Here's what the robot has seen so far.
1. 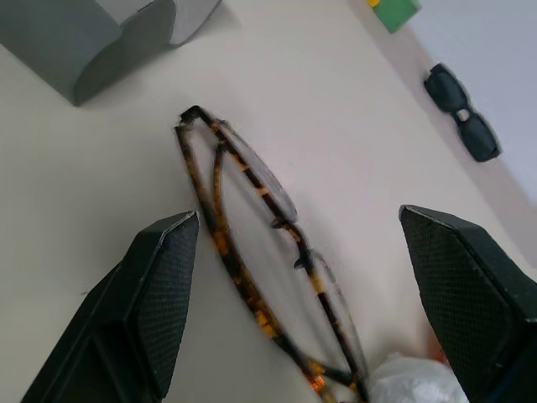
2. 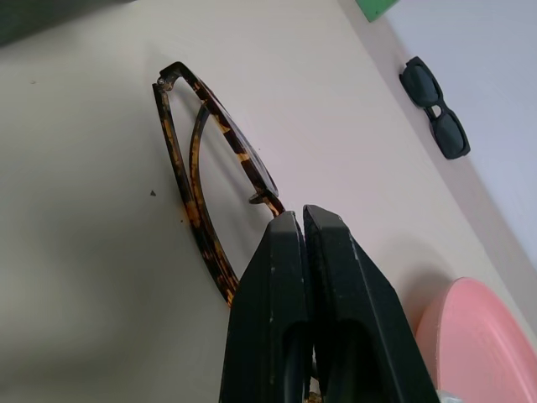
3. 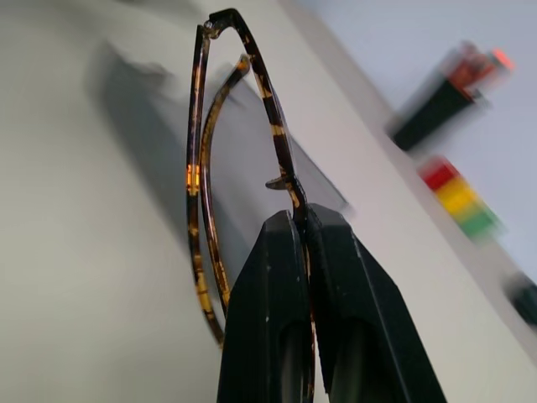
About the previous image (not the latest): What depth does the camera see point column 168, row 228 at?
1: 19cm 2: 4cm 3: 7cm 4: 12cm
4
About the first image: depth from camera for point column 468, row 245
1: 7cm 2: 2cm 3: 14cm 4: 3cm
1
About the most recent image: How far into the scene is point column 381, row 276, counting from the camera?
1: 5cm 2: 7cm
2
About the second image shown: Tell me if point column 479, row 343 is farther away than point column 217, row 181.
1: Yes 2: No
1
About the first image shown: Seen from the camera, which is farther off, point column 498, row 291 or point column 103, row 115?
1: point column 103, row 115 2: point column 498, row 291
1
